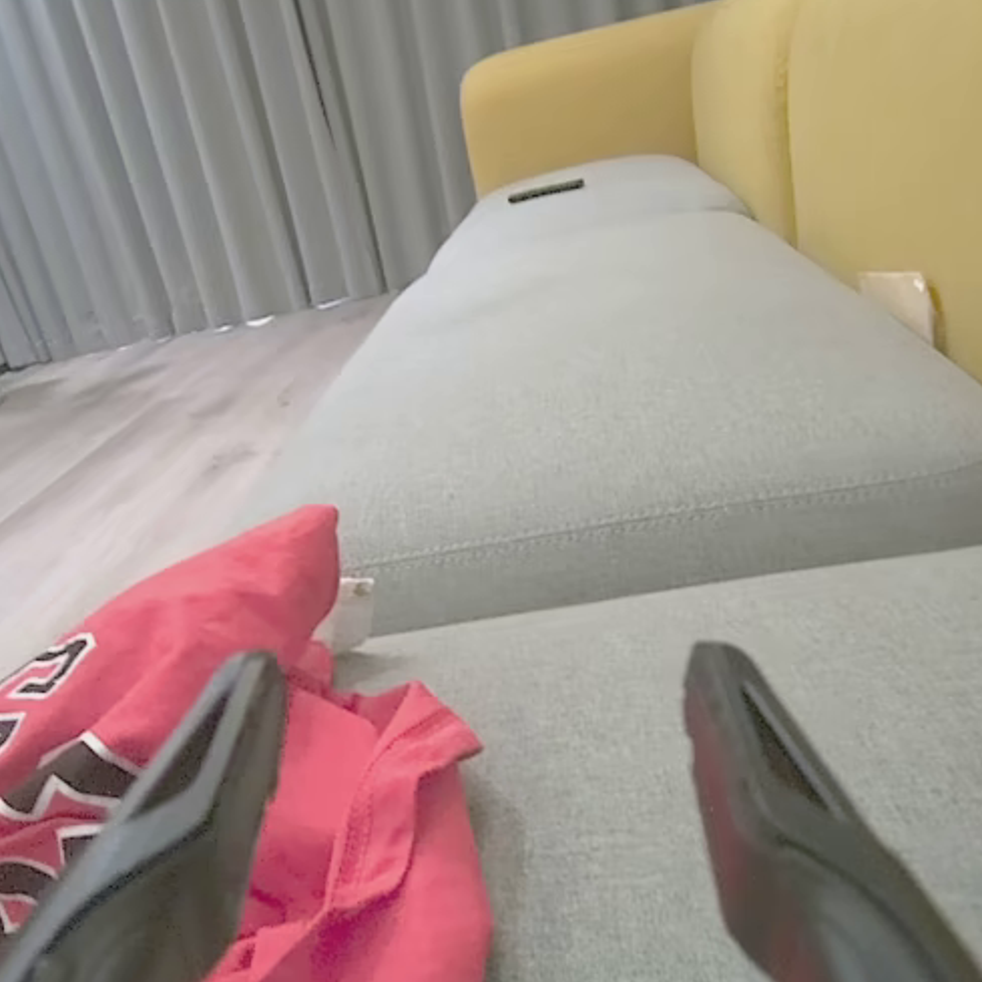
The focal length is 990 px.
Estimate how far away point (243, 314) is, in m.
3.801
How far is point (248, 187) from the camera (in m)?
3.586
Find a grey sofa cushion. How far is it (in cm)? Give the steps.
Location: (635, 416)
Edge pixels: (280, 461), (945, 360)
Apparent size = √((945 − 280)² + (461 − 360)²) = 673 px
True size ≈ 49.3 cm
Depth = focal length × true size ÷ apparent size = 990 × 49.3 ÷ 673 = 72.5 cm
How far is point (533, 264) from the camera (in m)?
1.224
